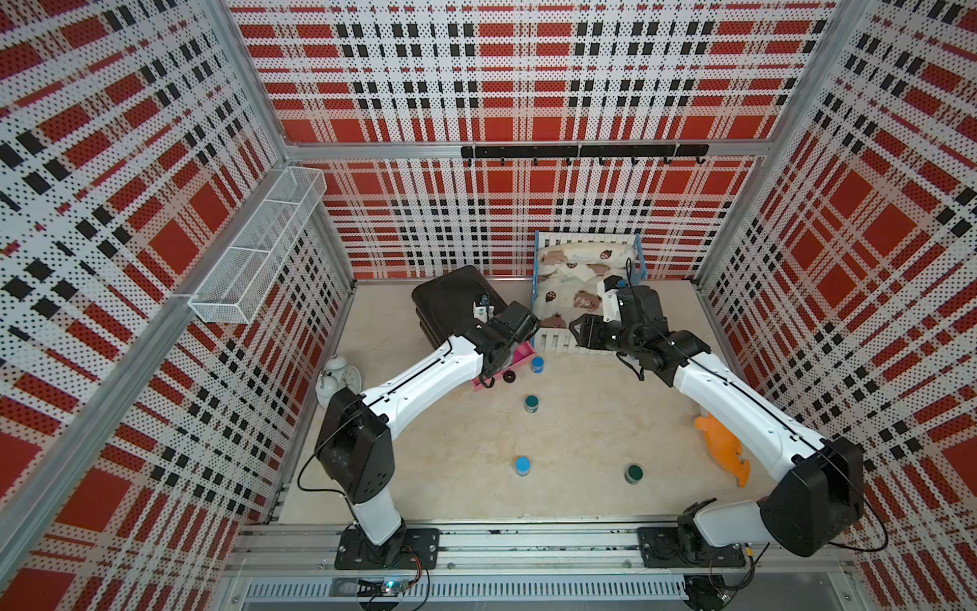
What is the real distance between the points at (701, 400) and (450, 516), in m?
0.569
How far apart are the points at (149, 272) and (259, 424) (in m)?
0.397
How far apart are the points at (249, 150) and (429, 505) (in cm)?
86.9
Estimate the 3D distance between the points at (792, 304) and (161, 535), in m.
1.320
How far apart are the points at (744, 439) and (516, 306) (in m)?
0.386
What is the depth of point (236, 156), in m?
0.777
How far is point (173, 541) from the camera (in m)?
0.625
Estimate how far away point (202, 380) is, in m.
0.684
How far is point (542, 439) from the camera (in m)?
0.895
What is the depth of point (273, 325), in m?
0.892
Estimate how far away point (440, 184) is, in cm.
102.1
